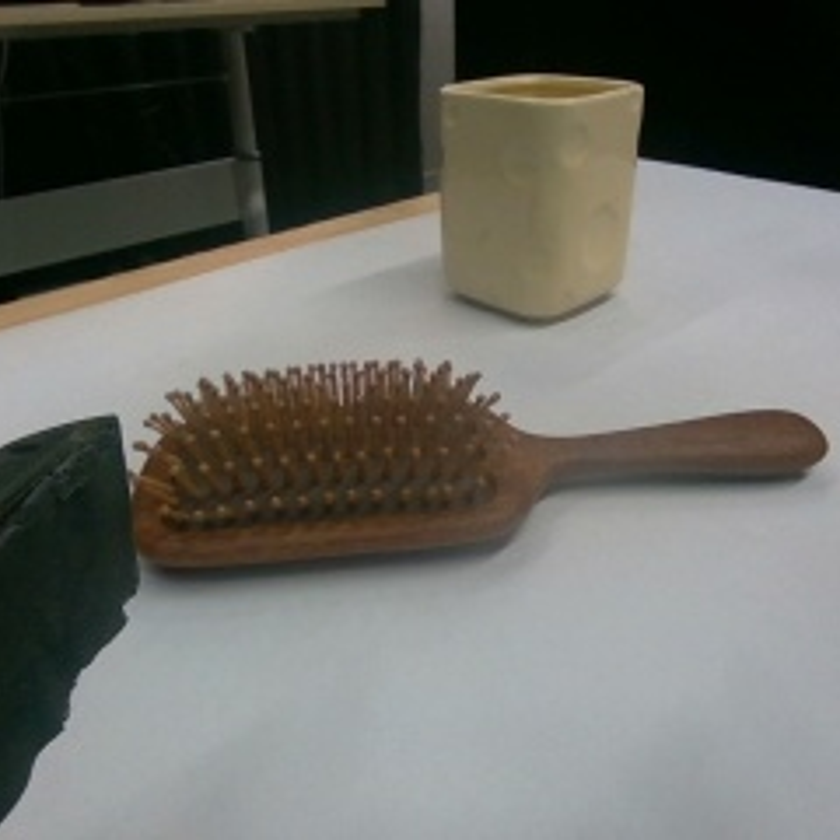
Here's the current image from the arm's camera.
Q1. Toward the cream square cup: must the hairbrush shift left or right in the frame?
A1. right

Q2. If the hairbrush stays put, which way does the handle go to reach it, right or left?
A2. left

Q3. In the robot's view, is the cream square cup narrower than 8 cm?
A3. no

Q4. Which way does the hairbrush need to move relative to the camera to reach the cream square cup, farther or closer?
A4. farther

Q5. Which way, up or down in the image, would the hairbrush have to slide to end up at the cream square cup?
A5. up

